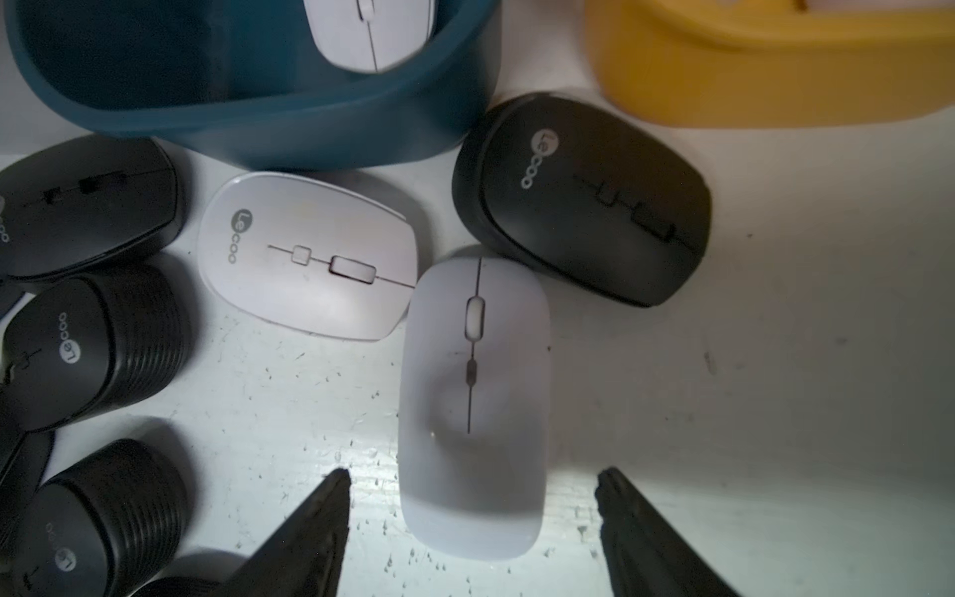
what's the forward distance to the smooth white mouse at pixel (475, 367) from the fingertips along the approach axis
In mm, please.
About 35 mm
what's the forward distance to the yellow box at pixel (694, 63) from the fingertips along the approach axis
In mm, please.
About 48 mm
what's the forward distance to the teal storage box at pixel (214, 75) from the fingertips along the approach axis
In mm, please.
About 124 mm
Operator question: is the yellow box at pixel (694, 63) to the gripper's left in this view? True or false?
False
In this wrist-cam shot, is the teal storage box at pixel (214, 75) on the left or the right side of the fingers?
Left
